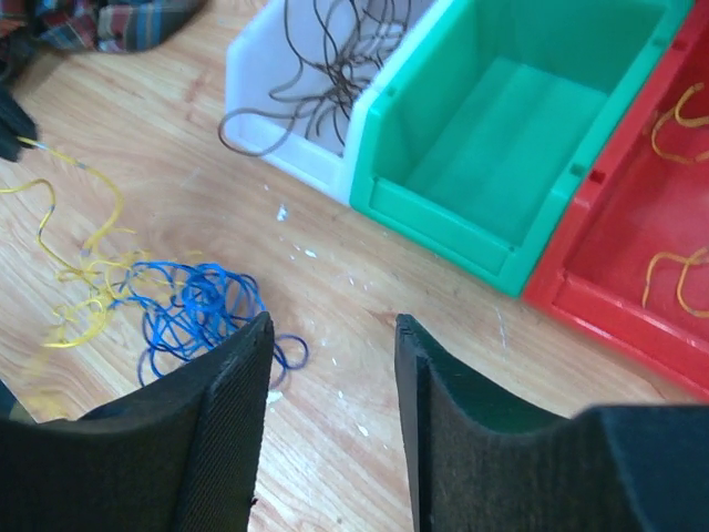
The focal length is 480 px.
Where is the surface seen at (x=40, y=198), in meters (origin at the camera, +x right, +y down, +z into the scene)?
(-0.283, -0.060, 0.426)

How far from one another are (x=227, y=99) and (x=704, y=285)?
12.80 inches

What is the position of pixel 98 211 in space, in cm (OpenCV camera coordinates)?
(-21.9, -4.7, 40.4)

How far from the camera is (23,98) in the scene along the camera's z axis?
19.12 inches

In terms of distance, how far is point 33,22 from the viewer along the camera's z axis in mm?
463

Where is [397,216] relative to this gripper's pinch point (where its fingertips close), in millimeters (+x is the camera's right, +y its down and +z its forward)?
(32, -49, 144)

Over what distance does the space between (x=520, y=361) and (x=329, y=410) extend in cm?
11.9

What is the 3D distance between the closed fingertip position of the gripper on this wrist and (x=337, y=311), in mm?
170

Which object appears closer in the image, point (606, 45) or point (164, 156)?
point (606, 45)

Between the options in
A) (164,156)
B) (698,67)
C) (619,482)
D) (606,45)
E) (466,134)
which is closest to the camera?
(619,482)

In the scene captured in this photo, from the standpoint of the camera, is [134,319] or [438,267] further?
[134,319]

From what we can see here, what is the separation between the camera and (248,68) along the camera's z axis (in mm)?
330

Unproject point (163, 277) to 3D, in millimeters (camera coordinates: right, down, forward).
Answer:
(-146, 9, 363)

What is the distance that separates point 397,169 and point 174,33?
30.5cm

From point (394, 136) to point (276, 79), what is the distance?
118mm

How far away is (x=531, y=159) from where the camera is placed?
32.4cm

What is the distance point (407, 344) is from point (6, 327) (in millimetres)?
397

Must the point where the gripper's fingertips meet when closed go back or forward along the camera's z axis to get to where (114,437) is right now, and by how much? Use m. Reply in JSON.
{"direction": "back", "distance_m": 0.100}

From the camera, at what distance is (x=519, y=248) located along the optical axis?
253 millimetres

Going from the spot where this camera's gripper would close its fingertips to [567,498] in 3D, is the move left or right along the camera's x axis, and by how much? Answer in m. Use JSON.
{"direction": "right", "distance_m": 0.023}

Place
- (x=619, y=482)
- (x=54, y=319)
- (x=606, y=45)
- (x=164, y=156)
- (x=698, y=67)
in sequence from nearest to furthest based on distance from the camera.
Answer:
(x=619, y=482) < (x=698, y=67) < (x=606, y=45) < (x=54, y=319) < (x=164, y=156)

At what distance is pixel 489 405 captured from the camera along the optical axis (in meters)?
0.078

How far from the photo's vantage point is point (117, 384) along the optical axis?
0.338m

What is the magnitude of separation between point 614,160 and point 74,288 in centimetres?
38.7

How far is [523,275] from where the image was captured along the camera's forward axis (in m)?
0.256

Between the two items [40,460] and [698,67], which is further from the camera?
[698,67]

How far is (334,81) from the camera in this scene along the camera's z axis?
1.224 feet
